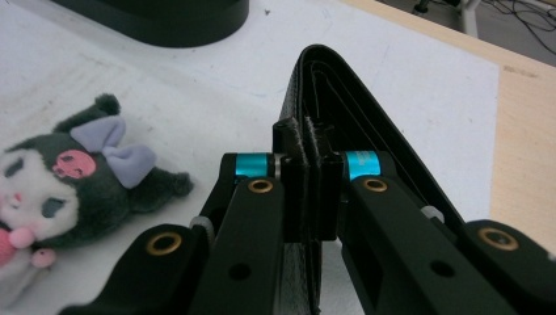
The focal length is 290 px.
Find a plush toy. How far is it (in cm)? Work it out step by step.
Pixel: (78, 181)
Opposite edges: (31, 139), (93, 239)
Apparent size = sqrt((93 - 31)^2 + (239 - 139)^2) = 118 px
True size: about 6.2 cm
Distance from the camera = focal length * true size / apparent size = 290 * 6.2 / 118 = 15.2 cm
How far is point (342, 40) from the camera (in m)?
0.316
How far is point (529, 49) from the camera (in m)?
1.389
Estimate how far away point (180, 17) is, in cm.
25.9
